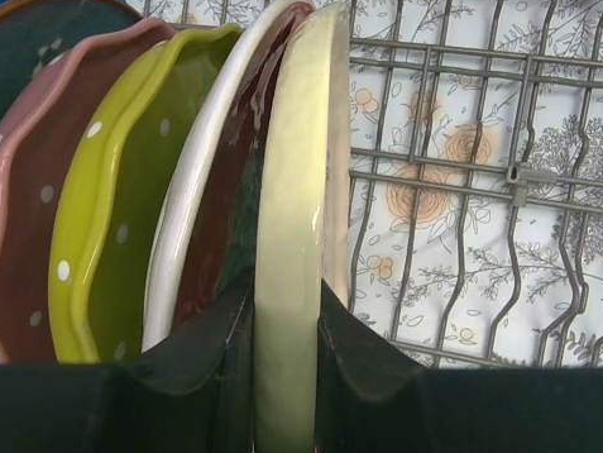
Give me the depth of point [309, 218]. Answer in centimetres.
Its depth is about 10.5 centimetres.
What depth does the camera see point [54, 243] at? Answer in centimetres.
15.0 centimetres, roughly.
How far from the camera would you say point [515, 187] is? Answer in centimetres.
Point [515, 187] sits about 30.1 centimetres away.
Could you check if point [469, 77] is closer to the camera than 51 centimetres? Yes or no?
Yes.
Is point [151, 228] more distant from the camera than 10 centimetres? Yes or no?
Yes.
